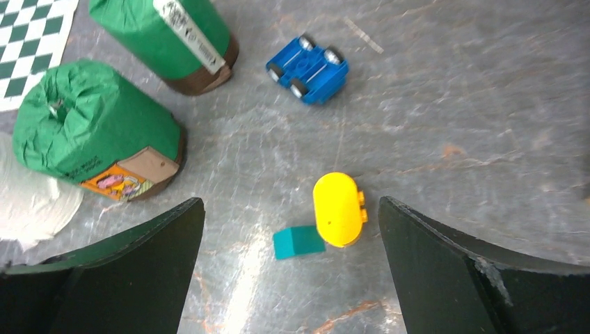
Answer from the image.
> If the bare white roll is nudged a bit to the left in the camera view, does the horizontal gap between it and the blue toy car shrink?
no
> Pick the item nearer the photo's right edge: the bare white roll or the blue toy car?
the blue toy car
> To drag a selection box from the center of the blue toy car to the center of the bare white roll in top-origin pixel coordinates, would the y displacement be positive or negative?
positive
